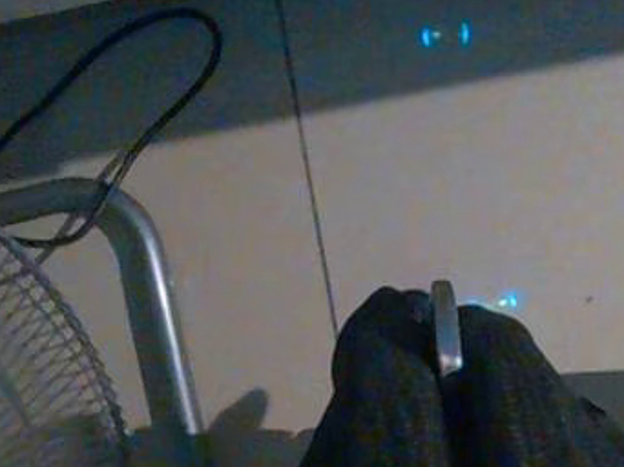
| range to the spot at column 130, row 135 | 62.6 cm |
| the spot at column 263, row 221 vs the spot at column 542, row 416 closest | the spot at column 542, row 416 |
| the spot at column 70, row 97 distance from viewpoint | 63.5 cm |
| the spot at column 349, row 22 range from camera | 60.3 cm |
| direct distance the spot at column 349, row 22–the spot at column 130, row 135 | 20.2 cm |
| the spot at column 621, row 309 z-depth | 57.2 cm |
